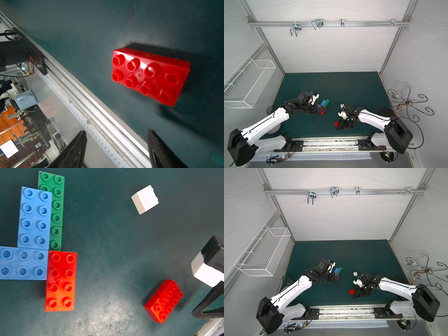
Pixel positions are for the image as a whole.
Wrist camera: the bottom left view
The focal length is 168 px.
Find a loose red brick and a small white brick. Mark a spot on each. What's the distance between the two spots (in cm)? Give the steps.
Loose red brick: at (163, 301), depth ~ 26.8 cm
Small white brick: at (144, 199), depth ~ 26.8 cm
Difference in the image plane ~ 15.5 cm
Depth difference = 26.8 - 26.8 = 0.0 cm
Straight-line distance = sqrt(difference in the image plane**2 + depth difference**2) = sqrt(15.5**2 + 0.0**2) = 15.5 cm
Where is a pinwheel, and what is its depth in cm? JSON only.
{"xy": [37, 243], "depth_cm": 18.0}
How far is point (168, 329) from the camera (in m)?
0.292
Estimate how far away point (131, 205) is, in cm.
28.0
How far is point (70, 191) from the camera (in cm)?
23.9
